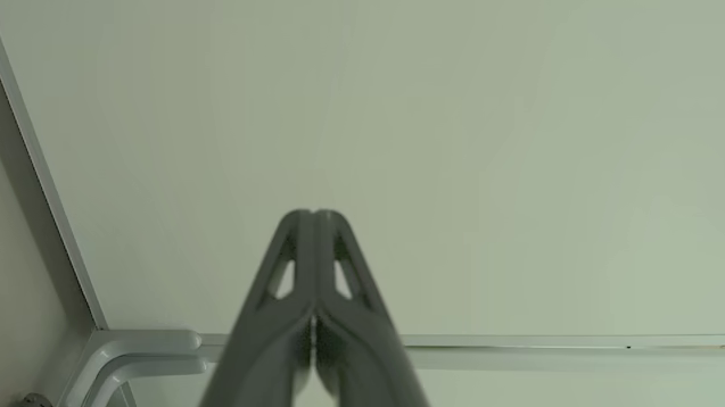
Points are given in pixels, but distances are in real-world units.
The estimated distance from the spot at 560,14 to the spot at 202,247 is 57.5 centimeters.
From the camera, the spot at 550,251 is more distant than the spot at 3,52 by 16.6 centimeters.
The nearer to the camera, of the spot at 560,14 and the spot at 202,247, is the spot at 560,14.
